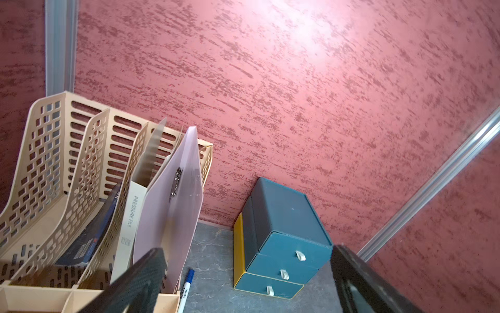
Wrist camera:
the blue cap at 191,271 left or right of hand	Left.
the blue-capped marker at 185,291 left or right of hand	Left.
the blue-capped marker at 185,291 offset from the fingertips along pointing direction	17 cm.
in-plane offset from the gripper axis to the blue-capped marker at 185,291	Left by 15 cm / down by 36 cm.
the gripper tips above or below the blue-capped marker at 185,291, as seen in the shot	Above.
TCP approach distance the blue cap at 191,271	21 cm.
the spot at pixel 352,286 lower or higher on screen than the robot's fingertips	Lower.
